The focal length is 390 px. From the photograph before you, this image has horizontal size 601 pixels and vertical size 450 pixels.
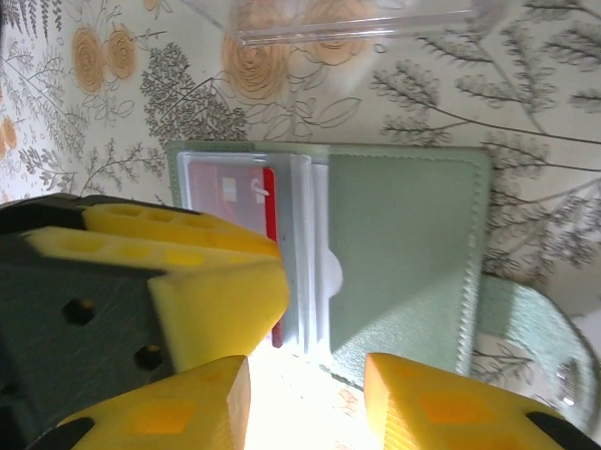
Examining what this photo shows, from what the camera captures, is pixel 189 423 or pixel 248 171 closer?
pixel 189 423

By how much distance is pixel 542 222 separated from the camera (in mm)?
117

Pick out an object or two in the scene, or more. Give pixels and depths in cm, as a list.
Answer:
- red credit card (269,196): 16.5 cm
- card holder (405,245): 13.8 cm

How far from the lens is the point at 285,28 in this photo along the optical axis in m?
0.155

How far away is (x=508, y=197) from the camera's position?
0.121 metres

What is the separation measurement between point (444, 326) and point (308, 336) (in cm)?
6.5

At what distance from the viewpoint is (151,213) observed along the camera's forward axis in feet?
0.422

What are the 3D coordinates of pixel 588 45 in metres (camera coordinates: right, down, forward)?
(0.075, -0.047, 0.100)

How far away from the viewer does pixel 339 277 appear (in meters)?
0.160

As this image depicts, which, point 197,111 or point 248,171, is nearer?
point 248,171

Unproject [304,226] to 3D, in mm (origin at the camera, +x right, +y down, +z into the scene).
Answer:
(2, 0, 164)

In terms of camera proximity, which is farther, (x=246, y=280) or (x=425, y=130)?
(x=425, y=130)

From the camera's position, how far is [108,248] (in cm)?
9.5

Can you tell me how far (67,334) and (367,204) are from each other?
10.0 centimetres

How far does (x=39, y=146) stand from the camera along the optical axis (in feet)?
1.082

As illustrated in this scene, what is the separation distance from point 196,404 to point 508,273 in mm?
105

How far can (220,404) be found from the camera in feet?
0.223

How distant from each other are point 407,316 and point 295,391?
0.297ft
